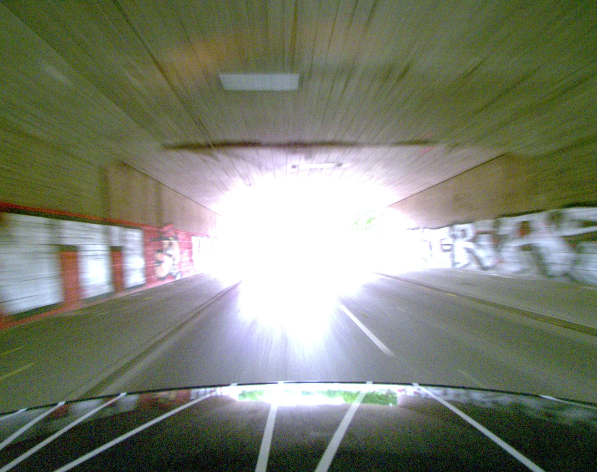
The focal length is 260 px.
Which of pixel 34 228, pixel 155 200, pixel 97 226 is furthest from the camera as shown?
pixel 155 200

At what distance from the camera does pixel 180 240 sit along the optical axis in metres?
13.6

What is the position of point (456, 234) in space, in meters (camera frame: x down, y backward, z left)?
(0.01, -13.52, -7.67)

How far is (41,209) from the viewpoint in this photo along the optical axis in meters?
5.69

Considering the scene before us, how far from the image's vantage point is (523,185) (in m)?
9.86

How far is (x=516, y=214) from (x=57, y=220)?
14362 mm

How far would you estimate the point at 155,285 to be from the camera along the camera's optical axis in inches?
417

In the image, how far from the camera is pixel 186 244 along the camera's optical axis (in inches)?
566

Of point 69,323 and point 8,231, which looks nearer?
point 8,231

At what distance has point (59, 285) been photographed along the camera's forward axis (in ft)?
19.7

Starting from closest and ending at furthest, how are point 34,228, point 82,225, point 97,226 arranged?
point 34,228 < point 82,225 < point 97,226

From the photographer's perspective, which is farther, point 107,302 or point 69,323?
point 107,302

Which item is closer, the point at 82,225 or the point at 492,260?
the point at 82,225

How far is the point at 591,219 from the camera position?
7.80 m

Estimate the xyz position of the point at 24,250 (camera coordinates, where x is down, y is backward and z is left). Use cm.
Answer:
(32, -520, 589)

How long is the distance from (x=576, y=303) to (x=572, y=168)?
13.7 feet

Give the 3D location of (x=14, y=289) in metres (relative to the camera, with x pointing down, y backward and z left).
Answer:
(1.10, -4.92, 5.85)

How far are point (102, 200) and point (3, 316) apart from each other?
4122 millimetres

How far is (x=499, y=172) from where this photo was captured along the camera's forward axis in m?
10.8

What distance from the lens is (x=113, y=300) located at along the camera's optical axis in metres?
7.86

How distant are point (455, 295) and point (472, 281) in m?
3.11

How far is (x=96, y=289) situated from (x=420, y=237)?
16.7m

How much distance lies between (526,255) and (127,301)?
13.8m
